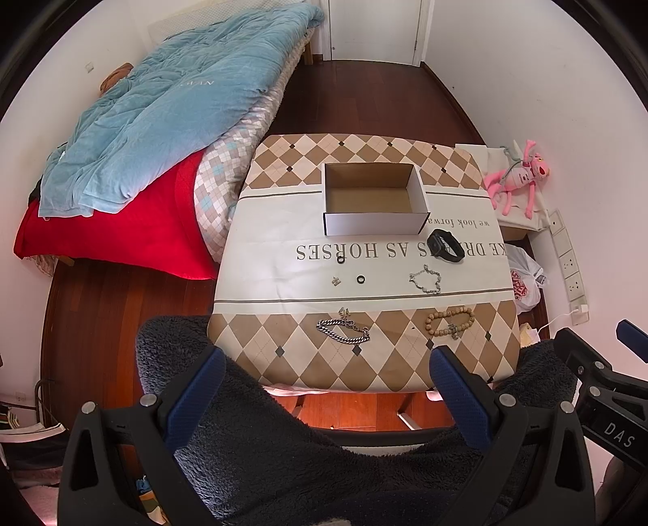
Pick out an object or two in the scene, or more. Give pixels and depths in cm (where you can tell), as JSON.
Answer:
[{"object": "open white cardboard box", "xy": [374, 200], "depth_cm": 48.0}, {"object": "wooden bead bracelet", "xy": [449, 321]}, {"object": "heavy silver chain bracelet", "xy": [344, 331]}, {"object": "tiny charm", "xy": [335, 280], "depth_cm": 42.1}, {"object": "blue quilt", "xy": [162, 109], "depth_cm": 40.2}, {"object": "thin silver bracelet", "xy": [425, 279]}]

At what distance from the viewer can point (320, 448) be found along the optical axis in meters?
0.266

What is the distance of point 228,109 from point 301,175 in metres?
0.287

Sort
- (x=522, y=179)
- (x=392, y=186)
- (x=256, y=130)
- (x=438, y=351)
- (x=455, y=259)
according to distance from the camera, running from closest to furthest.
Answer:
(x=438, y=351), (x=455, y=259), (x=392, y=186), (x=256, y=130), (x=522, y=179)

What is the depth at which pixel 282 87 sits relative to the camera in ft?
2.482

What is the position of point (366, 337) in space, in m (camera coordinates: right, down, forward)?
(0.064, 0.099, 0.382)

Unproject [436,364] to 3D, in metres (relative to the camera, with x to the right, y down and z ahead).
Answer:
(0.051, 0.041, 0.101)

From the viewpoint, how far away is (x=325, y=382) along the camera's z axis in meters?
0.360

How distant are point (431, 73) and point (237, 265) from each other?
93.47 inches

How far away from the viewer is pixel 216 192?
0.499m

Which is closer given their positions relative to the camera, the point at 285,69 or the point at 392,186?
the point at 392,186

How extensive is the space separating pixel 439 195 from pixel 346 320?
342 millimetres

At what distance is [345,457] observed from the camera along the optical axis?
0.264 meters

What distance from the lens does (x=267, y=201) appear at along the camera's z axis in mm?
493

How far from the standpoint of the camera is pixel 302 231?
46.1cm

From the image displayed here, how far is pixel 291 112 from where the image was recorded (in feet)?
4.385

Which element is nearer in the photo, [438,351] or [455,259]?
[438,351]

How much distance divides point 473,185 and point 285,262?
1.559 feet
